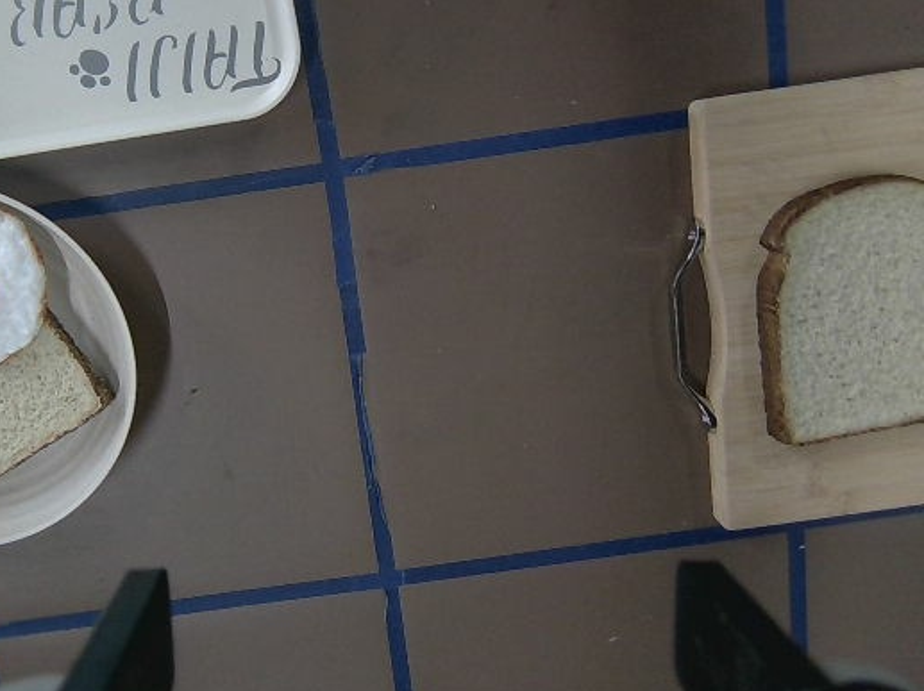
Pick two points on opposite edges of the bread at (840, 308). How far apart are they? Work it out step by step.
True size ≈ 13.4 cm
Edges: (840, 183), (840, 436)
Apparent size = 436 − 183 = 253 px
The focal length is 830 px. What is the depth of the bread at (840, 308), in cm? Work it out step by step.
Distance = focal length × true size ÷ apparent size = 830 × 13.4 ÷ 253 = 44.0 cm
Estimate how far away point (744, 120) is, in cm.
42.2
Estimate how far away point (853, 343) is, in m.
0.43
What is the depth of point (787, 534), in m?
0.48
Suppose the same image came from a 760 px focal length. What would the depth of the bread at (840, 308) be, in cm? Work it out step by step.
Distance = focal length × true size ÷ apparent size = 760 × 13.4 ÷ 253 = 40.3 cm
